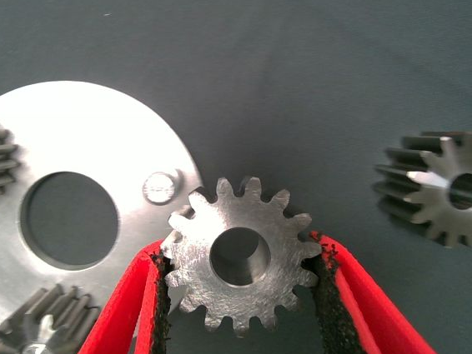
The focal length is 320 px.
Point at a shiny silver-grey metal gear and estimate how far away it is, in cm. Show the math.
Position in the image: (243, 287)
Edges: (192, 310), (289, 197)
Size in pixels = √((289 - 192)² + (310 - 197)²) = 149 px
Real size ≈ 3.8 cm
Depth = focal length · real size / size in pixels = 320 · 3.8 / 149 = 8.2 cm
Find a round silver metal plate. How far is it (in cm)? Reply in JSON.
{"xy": [87, 129], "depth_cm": 15.7}
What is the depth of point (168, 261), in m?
0.09
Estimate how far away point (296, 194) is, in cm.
16.8
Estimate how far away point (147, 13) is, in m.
0.16
